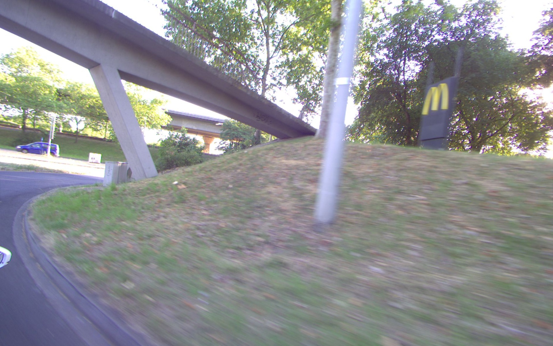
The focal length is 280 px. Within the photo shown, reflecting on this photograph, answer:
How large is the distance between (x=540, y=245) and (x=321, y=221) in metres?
3.16

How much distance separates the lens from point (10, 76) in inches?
2141

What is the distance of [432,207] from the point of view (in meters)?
5.41

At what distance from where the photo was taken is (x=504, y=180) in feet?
19.5

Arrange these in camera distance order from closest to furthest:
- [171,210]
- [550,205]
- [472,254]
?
[472,254] < [550,205] < [171,210]

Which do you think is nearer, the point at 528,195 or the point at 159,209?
the point at 528,195

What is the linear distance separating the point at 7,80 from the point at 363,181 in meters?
69.0

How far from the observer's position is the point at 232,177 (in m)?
9.15

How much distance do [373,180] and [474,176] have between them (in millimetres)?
2126

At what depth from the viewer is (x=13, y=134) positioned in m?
59.3

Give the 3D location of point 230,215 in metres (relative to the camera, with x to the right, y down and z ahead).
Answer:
(-1.05, 0.75, 6.30)

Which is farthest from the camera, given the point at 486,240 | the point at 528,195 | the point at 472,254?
the point at 528,195

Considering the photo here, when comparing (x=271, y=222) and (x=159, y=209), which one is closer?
(x=271, y=222)

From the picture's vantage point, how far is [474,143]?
2639 cm

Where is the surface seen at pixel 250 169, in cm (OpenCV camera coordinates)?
(-92, -37, 949)

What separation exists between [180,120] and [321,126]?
7366 cm

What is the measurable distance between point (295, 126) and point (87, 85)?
63299 mm

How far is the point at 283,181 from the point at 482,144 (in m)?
31.9

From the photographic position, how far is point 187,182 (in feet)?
30.5

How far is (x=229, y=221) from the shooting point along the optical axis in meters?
5.99

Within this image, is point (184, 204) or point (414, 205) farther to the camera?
point (184, 204)

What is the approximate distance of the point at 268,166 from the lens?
9.28 meters

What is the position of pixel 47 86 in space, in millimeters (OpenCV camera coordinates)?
(-40484, -16013, 49996)
